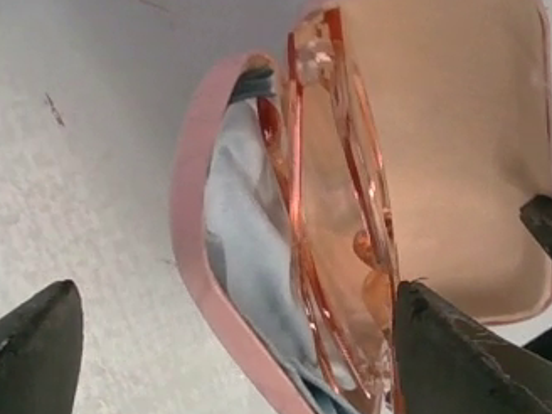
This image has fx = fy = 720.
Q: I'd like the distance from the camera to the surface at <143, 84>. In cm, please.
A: 20.6 cm.
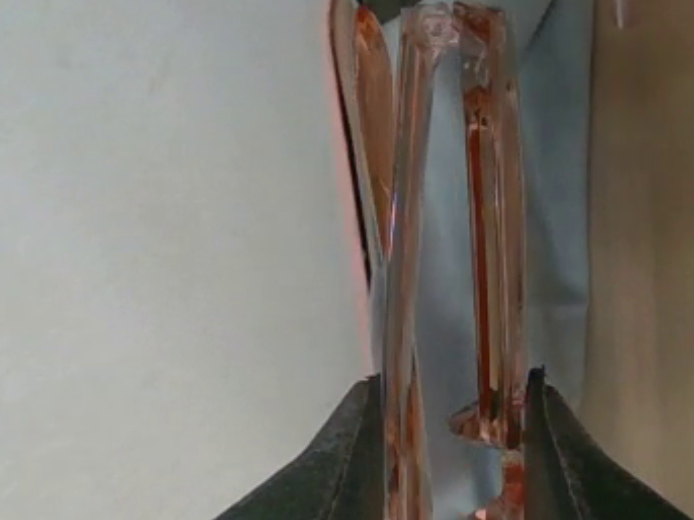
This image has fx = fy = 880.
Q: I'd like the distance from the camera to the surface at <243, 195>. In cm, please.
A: 18.5 cm.
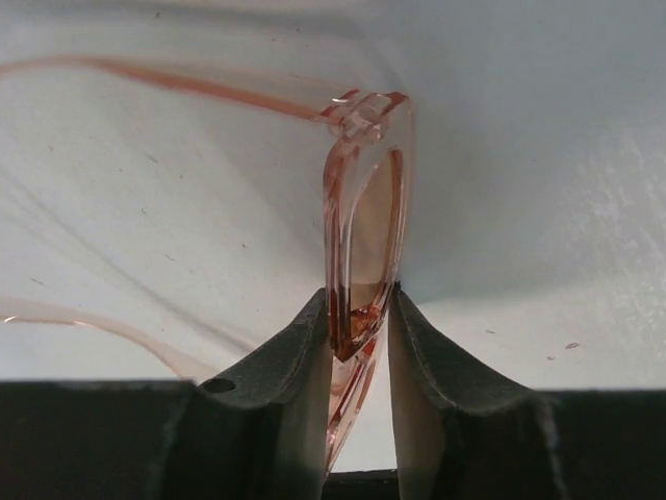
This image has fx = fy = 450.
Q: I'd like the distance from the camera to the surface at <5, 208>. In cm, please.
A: 21.0 cm.
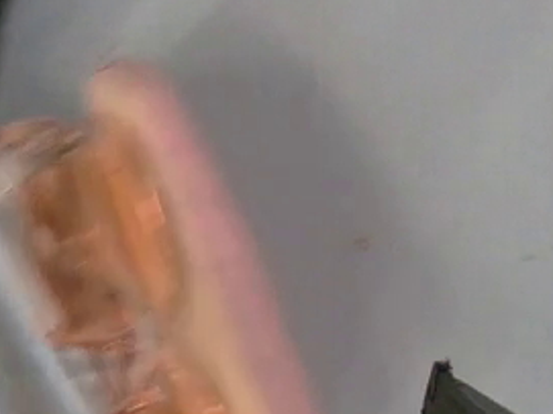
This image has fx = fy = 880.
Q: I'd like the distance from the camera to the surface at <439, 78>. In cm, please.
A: 30.7 cm.
